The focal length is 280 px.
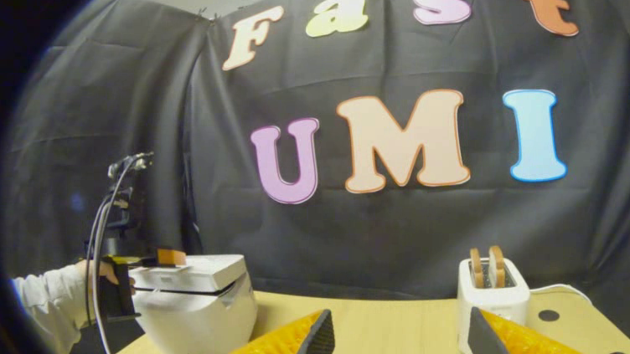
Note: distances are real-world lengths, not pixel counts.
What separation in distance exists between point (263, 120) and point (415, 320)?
0.818 metres

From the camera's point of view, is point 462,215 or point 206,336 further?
point 462,215

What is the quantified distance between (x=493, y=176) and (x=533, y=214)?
167 mm

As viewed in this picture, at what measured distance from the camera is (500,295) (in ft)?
1.023

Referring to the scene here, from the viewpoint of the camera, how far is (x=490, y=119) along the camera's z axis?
1.980 feet

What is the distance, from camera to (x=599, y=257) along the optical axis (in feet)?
1.297

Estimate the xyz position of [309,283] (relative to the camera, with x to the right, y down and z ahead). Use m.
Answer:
(-0.036, 0.395, 0.839)

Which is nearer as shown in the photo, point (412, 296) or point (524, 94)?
point (524, 94)

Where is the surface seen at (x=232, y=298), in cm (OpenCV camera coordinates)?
(-18.2, 25.6, 46.8)

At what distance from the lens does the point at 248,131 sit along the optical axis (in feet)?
3.051

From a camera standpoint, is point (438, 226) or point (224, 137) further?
point (224, 137)

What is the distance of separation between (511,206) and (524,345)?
0.652 meters

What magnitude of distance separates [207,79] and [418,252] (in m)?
1.123

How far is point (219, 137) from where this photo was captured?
3.281ft

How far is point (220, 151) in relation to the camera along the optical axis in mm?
989

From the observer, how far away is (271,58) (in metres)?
0.909

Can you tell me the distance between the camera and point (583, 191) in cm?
44.5

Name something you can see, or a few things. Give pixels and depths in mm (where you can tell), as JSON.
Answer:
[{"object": "white sleeve", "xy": [52, 302]}, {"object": "white chopstick holder", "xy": [490, 305]}, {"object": "white rice cooker", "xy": [197, 305], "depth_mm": 382}]
